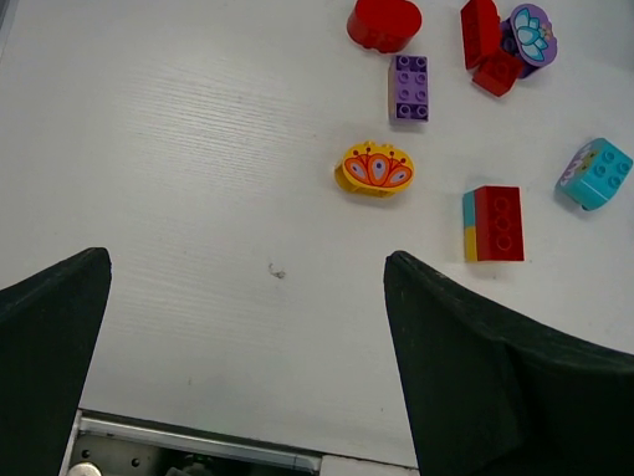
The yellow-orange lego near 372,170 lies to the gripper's right.
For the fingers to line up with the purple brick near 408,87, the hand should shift 13.7 cm right.
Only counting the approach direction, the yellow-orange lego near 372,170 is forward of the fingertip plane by 20.2 cm.
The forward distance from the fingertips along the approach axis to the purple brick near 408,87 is 27.8 cm.
